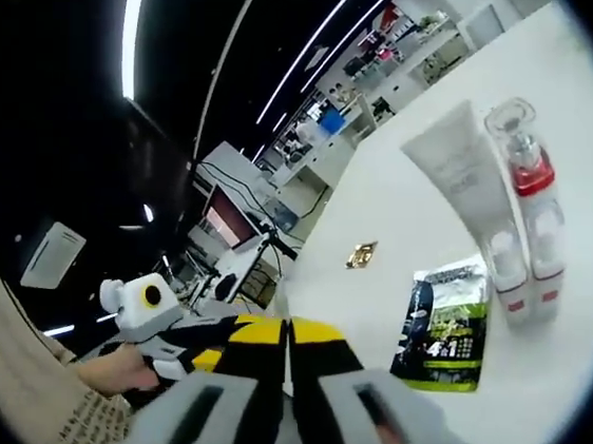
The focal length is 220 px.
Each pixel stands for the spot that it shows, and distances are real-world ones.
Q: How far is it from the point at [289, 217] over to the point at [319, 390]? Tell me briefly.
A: Around 425.4 centimetres.
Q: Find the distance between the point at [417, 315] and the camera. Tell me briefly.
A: Somewhere near 22.9 centimetres.
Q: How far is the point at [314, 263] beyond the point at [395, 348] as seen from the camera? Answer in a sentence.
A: The point at [314, 263] is farther by 39.2 centimetres.
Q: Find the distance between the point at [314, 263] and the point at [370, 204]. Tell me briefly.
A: 22.4 centimetres or so.
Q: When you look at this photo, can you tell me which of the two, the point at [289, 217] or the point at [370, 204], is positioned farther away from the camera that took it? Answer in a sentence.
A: The point at [289, 217] is the more distant one.
